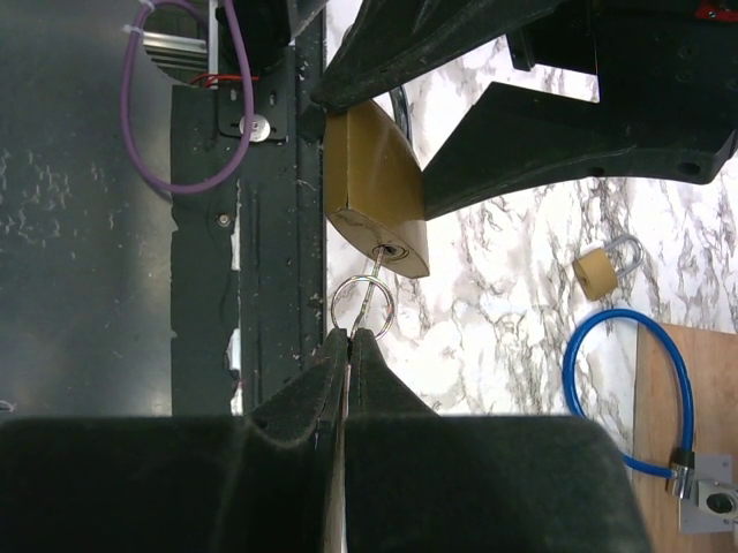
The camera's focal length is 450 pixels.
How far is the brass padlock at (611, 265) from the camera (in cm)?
57.5
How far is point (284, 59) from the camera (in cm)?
46.9
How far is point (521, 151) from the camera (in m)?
0.184
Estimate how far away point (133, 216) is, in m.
0.421
